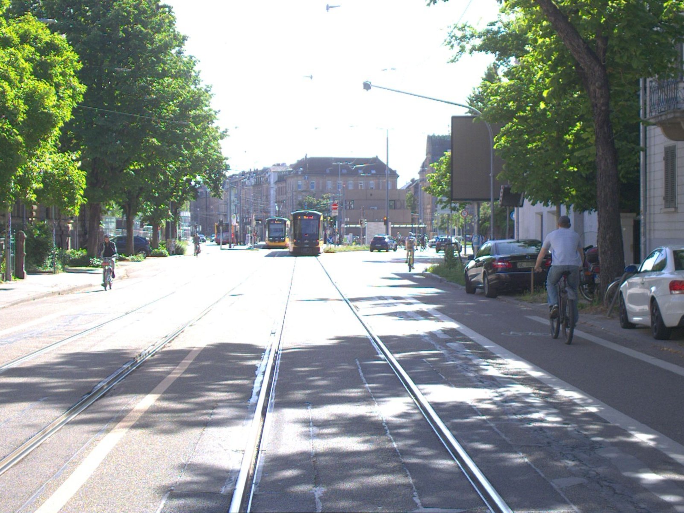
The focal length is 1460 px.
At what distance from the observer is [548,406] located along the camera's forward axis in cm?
1307

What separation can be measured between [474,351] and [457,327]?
16.2 feet

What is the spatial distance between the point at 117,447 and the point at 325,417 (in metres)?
2.41

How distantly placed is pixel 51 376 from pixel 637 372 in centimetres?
656

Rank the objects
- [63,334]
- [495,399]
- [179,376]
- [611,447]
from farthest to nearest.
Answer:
[63,334] > [179,376] > [495,399] > [611,447]

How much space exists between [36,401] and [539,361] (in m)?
6.93

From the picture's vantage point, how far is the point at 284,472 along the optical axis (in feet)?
30.9

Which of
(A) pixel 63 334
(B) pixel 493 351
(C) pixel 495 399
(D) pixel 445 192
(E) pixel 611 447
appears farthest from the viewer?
(D) pixel 445 192

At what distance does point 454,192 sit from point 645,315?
123 feet

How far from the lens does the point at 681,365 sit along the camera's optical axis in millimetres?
17658

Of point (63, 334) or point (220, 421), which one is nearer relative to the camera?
point (220, 421)

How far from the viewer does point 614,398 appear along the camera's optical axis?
14093 mm

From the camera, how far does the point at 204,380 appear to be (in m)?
15.1

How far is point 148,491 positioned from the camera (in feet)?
28.2

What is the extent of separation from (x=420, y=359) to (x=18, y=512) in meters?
10.2

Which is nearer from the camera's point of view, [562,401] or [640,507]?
[640,507]

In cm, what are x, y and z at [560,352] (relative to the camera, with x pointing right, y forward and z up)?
(287, 1932, -126)

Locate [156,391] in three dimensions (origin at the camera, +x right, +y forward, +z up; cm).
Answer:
(-180, 1414, -129)

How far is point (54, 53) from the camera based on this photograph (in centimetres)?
4687

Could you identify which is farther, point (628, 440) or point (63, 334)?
point (63, 334)

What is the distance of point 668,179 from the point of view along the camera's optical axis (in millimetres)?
41575

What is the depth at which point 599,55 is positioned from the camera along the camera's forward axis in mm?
26722

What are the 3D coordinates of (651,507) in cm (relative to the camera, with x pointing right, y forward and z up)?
(174, 826, -140)
